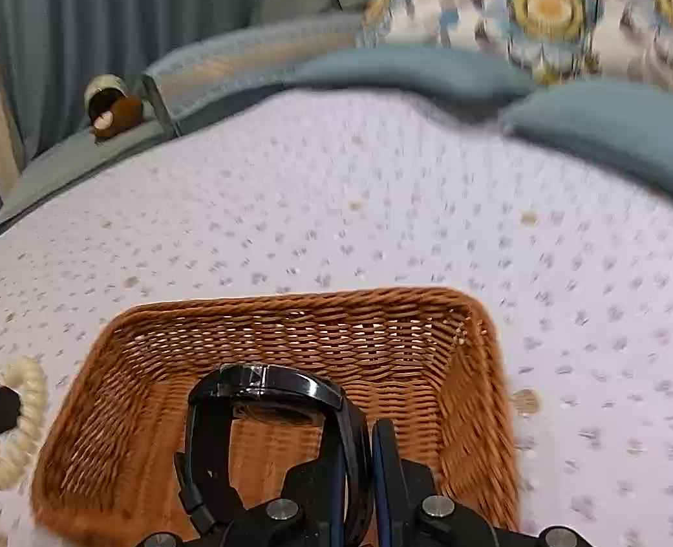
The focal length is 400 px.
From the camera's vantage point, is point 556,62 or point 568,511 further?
point 556,62

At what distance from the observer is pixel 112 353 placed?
27.6cm

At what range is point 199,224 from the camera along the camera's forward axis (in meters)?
0.518

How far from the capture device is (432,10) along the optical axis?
0.817 meters

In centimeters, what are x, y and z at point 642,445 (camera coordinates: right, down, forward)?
(20.7, 10.8, 19.1)

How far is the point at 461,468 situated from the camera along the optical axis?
7.31 inches

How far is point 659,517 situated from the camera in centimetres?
14.6

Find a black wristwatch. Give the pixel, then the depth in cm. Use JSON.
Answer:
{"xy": [281, 384], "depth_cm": 10.8}

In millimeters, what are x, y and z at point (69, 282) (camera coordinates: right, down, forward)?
(-376, 0, 470)

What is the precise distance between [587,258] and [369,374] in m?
0.269

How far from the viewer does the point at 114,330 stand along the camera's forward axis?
0.282 m

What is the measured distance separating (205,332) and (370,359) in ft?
0.409

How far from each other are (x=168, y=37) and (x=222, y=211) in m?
1.927

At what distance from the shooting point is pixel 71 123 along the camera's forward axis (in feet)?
5.555

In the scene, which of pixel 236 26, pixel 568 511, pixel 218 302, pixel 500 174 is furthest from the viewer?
pixel 236 26

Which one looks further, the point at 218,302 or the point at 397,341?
the point at 218,302

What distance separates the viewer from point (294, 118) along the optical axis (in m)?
0.818

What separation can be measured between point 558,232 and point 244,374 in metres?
0.400
